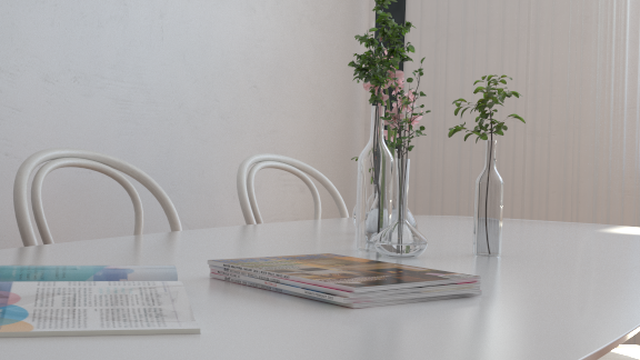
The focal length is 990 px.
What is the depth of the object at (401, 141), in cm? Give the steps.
Opposite edges: (401, 70), (400, 257)
Physical span ≈ 28.8 cm
Apparent span = √((401 − 400)² + (257 − 70)²) = 187 px
Depth = focal length × physical span ÷ apparent span = 990 × 28.8 ÷ 187 = 152.5 cm
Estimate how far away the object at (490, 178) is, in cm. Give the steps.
Opposite edges: (507, 77), (476, 254)
Physical span ≈ 29.1 cm
Apparent span = √((507 − 476)² + (254 − 77)²) = 180 px
Depth = focal length × physical span ÷ apparent span = 990 × 29.1 ÷ 180 = 160.1 cm
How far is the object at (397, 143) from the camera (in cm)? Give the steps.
Opposite edges: (388, 42), (402, 248)
Physical span ≈ 37.0 cm
Apparent span = √((402 − 388)² + (248 − 42)²) = 206 px
Depth = focal length × physical span ÷ apparent span = 990 × 37.0 ÷ 206 = 177.8 cm
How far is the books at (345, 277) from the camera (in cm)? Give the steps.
Opposite edges: (209, 260), (452, 296)
Physical span ≈ 28.9 cm
Apparent span = √((452 − 209)² + (296 − 260)²) = 246 px
Depth = focal length × physical span ÷ apparent span = 990 × 28.9 ÷ 246 = 116.3 cm
